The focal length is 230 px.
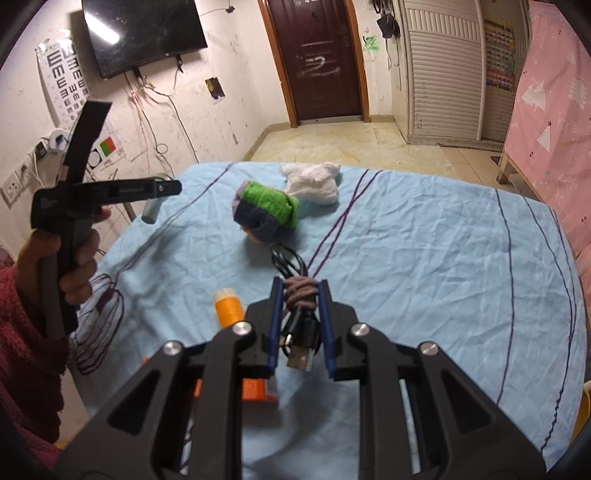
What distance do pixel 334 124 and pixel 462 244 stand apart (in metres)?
2.46

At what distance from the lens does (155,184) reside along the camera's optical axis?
178mm

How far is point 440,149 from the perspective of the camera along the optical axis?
1605 mm

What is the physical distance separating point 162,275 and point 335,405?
0.20m

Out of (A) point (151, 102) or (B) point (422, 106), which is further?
(B) point (422, 106)

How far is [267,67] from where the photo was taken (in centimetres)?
193.9

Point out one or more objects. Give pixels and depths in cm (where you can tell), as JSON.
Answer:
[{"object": "orange bottle", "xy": [229, 308], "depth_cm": 14.8}, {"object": "sheet", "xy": [425, 259], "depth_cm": 15.8}, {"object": "orange box", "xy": [255, 391], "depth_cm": 9.6}, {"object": "coiled black USB cable", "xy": [297, 321]}]

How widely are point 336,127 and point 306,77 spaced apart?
660mm

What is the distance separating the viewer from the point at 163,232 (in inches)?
9.92

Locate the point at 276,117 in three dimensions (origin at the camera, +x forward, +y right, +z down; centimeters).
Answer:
(238.9, -26.9, -133.5)

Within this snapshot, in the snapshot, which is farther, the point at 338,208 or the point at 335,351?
the point at 338,208

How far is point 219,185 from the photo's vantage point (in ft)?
0.98

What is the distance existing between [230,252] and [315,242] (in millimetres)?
79

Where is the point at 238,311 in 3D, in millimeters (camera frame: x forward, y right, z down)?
(150, -43, 55)

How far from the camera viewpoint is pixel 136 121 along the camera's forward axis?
81.5 cm

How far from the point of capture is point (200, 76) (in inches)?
48.50

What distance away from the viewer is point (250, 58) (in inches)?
72.98

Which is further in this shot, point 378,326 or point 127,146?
point 127,146
